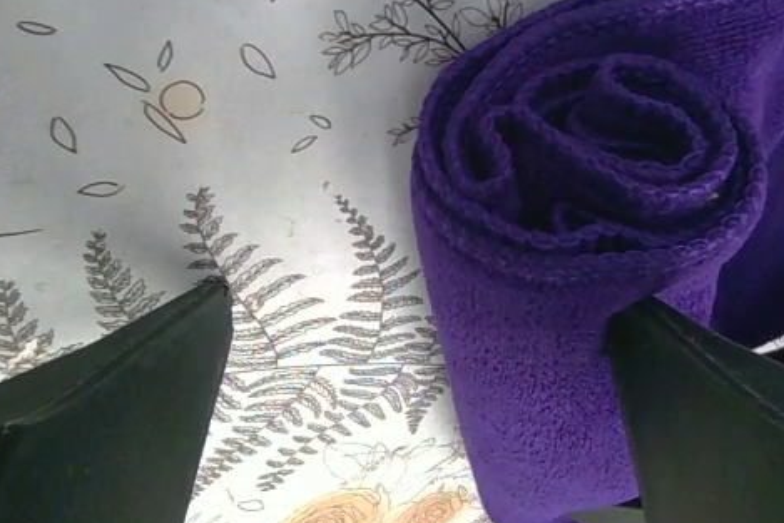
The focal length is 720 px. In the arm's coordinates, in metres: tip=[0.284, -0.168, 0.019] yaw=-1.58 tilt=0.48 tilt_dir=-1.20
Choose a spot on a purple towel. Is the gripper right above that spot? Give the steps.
Purple towel: at (629, 122)
Where the gripper would land: (381, 244)
Gap right in the image ≈ 0.042 m
Gap up in the image ≈ 0.035 m
Image right, in the arm's axes = (cos(yaw), sin(yaw)) = (cos(-1.58), sin(-1.58)) = (-0.009, -1.000)
Image up, in the arm's axes = (-sin(yaw), cos(yaw)) = (1.000, -0.009)
Move = gap right × image right + gap up × image up = 0.042 × (-0.009, -1.000) + 0.035 × (1.000, -0.009) = (0.035, -0.042) m
Target = tip + move = (0.284, -0.168) + (0.035, -0.042) = (0.319, -0.210) m
Length of the move = √(0.035² + (-0.042)²) = 0.055 m
Lined up (within 0.02 m)? 0.055 ≥ 0.02, so no
